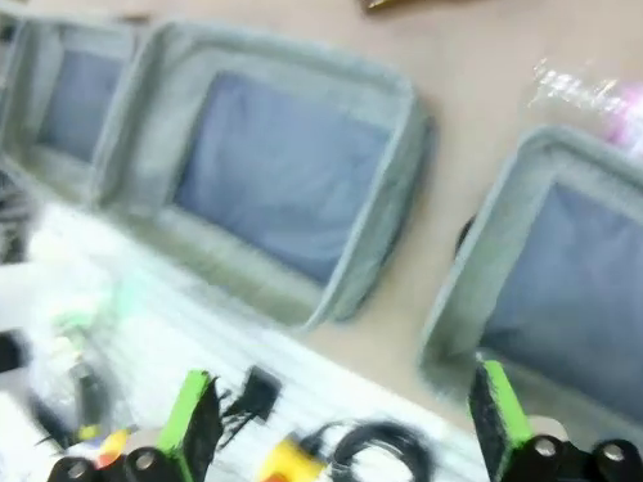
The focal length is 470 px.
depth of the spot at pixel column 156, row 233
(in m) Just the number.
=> 0.455
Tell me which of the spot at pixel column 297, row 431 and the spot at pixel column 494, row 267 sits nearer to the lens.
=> spot at pixel column 494, row 267
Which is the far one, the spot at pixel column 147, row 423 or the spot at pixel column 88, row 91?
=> spot at pixel column 147, row 423
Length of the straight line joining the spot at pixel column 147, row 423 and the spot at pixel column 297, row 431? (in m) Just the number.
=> 0.310
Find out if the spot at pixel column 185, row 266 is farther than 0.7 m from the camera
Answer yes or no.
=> No.
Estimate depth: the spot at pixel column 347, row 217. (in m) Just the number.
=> 0.440
